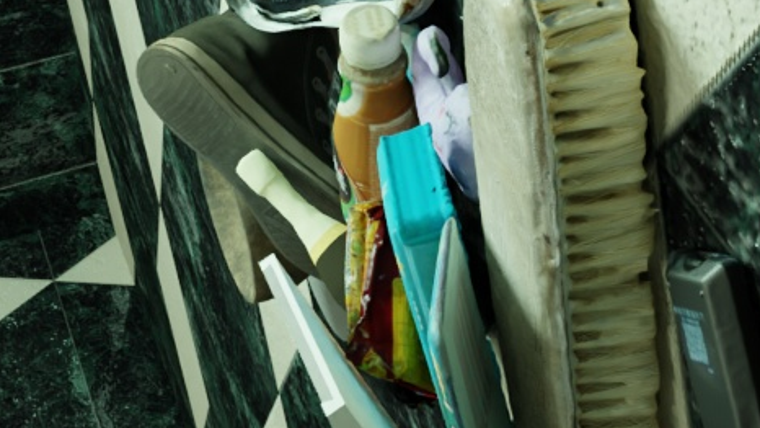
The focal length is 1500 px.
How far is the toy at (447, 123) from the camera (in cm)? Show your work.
Opposite edges: (435, 25), (467, 197)
Actual size ≈ 9.0 cm
Size in pixels = √((467 − 435)² + (197 − 25)²) = 175 px
Distance = focal length × actual size ÷ size in pixels = 1500 × 9.0 ÷ 175 = 77.1 cm
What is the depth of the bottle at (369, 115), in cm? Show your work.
Opposite edges: (382, 4), (371, 202)
Actual size ≈ 11.2 cm
Size in pixels = √((382 − 371)² + (202 − 4)²) = 198 px
Distance = focal length × actual size ÷ size in pixels = 1500 × 11.2 ÷ 198 = 84.8 cm
